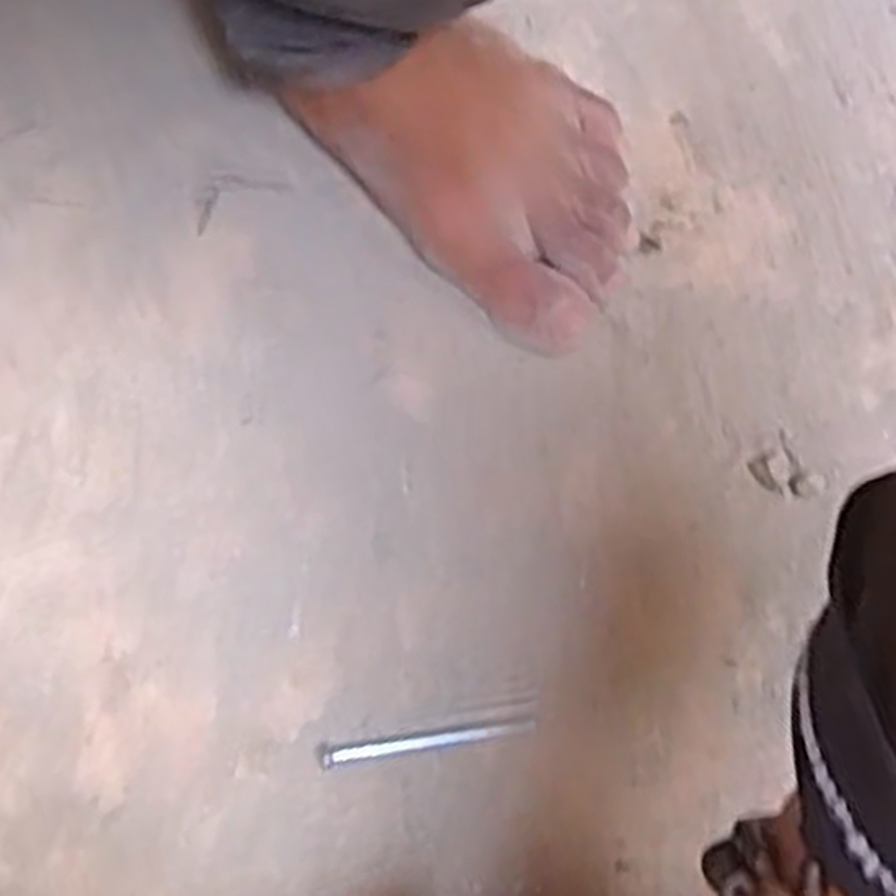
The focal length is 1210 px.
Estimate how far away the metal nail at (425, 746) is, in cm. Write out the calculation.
Opposite edges: (318, 761), (532, 724)
Actual span ≈ 7.1 cm
Span in the image = √((532 − 318)² + (761 − 724)²) = 217 px
Depth = focal length × actual span ÷ span in the image = 1210 × 7.1 ÷ 217 = 39.6 cm
